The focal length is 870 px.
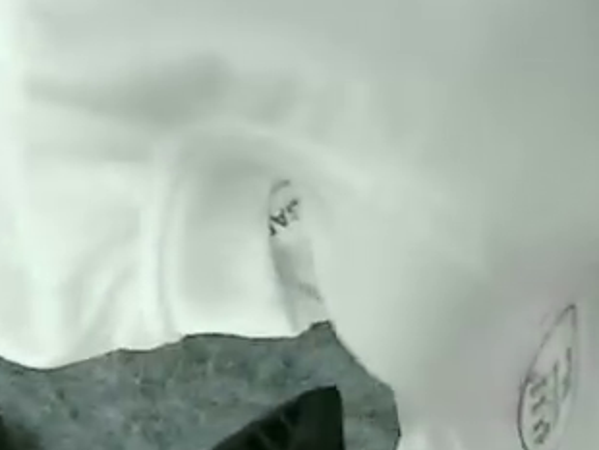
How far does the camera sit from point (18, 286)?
0.155 metres

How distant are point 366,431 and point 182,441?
0.122ft

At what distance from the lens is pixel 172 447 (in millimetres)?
179

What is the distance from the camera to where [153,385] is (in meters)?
0.173

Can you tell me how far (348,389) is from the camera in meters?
0.169

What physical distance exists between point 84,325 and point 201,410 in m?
0.032

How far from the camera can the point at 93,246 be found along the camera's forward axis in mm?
151

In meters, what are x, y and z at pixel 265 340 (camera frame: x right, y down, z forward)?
(-0.006, 0.022, 0.167)

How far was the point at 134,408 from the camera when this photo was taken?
6.92 inches

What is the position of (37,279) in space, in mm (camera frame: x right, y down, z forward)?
(-44, 9, 154)

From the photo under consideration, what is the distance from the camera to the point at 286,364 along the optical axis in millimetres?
169

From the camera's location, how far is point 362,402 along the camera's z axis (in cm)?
17.1

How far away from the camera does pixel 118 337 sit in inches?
6.28

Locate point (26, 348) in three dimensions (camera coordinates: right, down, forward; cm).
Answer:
(-4.8, 2.2, 15.9)
